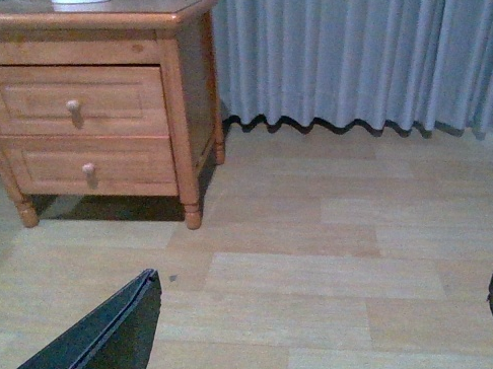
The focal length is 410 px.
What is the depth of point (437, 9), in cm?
108.3
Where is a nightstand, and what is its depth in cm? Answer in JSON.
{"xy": [91, 98], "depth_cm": 80.0}
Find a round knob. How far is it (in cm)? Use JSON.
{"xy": [73, 105], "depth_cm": 80.2}
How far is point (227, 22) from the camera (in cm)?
113.5
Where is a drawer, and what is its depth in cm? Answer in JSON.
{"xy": [32, 100], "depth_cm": 80.5}
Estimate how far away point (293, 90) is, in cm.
125.3
